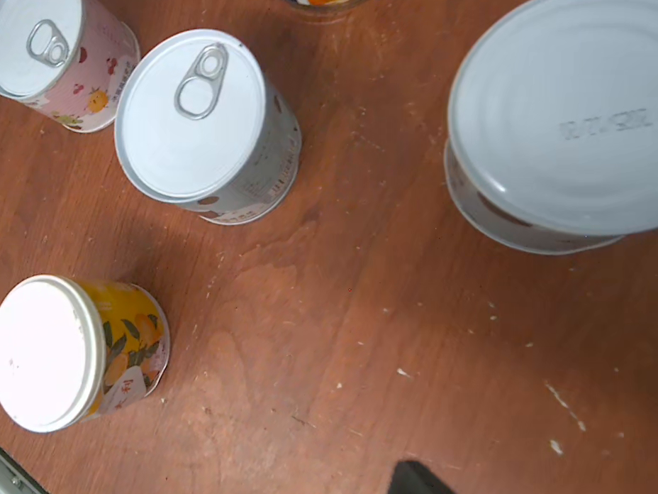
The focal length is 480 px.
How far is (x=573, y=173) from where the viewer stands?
7.07 inches

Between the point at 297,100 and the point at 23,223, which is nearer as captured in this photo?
the point at 297,100

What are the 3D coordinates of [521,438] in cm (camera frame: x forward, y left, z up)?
(23.2, -7.0, -7.0)

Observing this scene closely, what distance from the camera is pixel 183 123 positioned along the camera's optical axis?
8.06 inches

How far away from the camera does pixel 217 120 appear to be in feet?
0.66

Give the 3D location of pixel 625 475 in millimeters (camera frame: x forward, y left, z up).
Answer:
(226, -100, -77)

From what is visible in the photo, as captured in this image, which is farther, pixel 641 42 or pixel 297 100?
pixel 297 100

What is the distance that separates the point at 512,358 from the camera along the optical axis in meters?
0.23

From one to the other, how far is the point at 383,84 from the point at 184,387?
180mm

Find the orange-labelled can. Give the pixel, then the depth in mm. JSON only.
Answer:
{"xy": [75, 350], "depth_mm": 187}

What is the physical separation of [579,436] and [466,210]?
8.9cm

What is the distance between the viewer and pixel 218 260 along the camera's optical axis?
26.0cm

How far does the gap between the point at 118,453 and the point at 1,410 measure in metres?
0.10

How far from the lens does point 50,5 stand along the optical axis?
8.86 inches

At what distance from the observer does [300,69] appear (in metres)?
0.26

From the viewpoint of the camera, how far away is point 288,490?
244 mm

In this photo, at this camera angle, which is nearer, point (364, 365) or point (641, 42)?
point (641, 42)

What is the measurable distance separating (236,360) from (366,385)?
0.06 m
